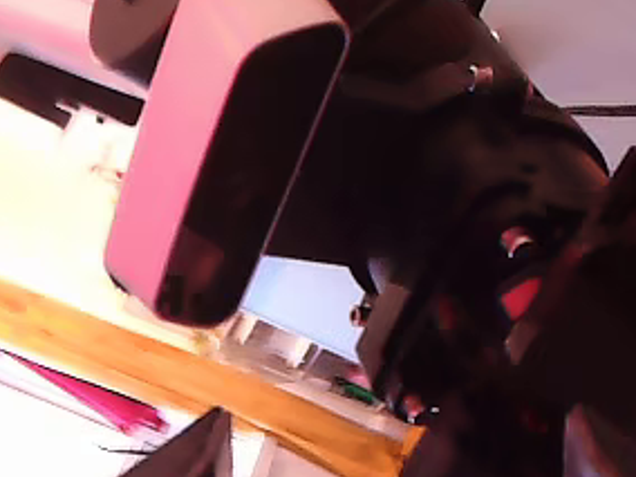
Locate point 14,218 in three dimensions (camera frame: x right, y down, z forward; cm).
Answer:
(-116.3, -7.8, 398.9)

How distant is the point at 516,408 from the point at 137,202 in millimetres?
82

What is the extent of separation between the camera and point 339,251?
0.245 m

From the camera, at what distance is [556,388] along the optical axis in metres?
0.179

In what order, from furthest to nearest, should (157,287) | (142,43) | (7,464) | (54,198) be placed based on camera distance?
(7,464) > (54,198) > (142,43) > (157,287)

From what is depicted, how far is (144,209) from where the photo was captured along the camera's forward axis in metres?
0.191

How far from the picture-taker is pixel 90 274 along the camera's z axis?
4.038 metres

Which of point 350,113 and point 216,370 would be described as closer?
point 350,113

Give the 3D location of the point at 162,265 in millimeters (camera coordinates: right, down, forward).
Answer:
(-28, 5, 186)

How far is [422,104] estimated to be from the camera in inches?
9.02

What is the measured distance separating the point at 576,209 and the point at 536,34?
220.2 centimetres

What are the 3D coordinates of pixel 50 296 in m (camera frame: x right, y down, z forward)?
(-1.018, 0.222, 3.953)

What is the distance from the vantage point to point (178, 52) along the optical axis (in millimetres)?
186

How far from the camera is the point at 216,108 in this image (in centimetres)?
17.9

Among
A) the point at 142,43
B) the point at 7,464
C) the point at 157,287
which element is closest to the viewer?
the point at 157,287

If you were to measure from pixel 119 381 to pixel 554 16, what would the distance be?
2.394m

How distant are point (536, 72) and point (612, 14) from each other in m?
0.230

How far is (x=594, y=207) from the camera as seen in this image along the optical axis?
18.6 centimetres

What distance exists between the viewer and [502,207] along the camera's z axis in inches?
7.88

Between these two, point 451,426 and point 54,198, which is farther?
point 54,198

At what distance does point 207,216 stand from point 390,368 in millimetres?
57
